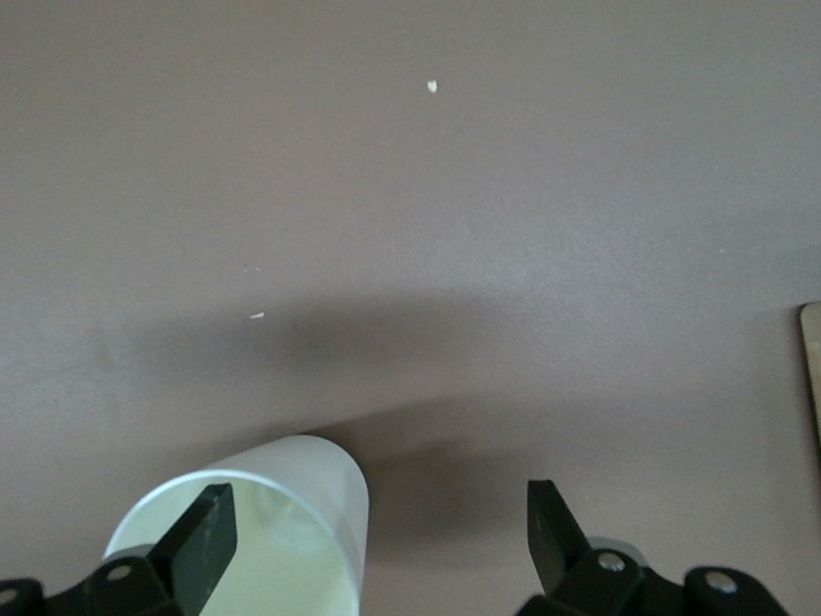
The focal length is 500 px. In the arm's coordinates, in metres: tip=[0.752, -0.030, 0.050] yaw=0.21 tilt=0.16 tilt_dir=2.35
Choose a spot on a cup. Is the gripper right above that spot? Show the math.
Cup: at (300, 490)
Spot straight below the gripper: (399, 446)
Error right in the picture ≈ -0.022 m
Error up in the picture ≈ 0.005 m, after correcting for the viewing angle (in raw pixels, the point is below the landing spot)
Picture right, in the arm's axes = (cos(yaw), sin(yaw)) = (cos(0.21), sin(0.21)) = (0.978, 0.208)
Picture up, in the arm's axes = (-sin(yaw), cos(yaw)) = (-0.208, 0.978)
Move = error right × picture right + error up × picture up = -0.022 × (0.978, 0.208) + 0.005 × (-0.208, 0.978) = (-0.023, 0.000) m
Goal = tip + move = (0.752, -0.030) + (-0.023, 0.000) = (0.729, -0.030) m
Distance to move = √((-0.023)² + 0.000²) = 0.023 m
Lined up (within 0.02 m)? 0.023 ≥ 0.02, so no
